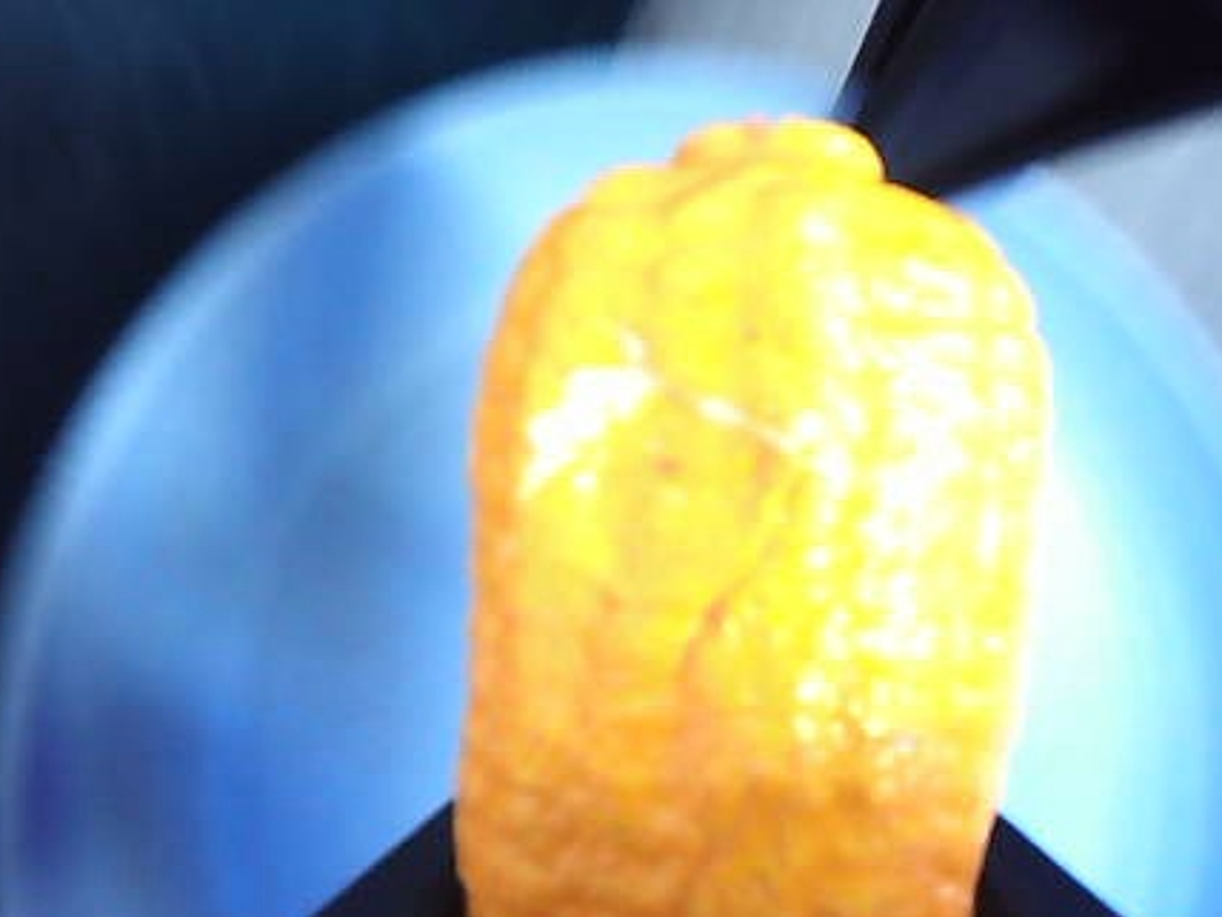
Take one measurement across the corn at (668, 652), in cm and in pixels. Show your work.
Actual size: about 3.8 cm
Endpoints: (471, 643), (1019, 670)
Apparent size = sqrt((1019 - 471)^2 + (670 - 643)^2) = 549 px
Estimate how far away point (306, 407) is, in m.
0.22
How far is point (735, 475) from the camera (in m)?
0.08
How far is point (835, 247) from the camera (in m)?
0.09
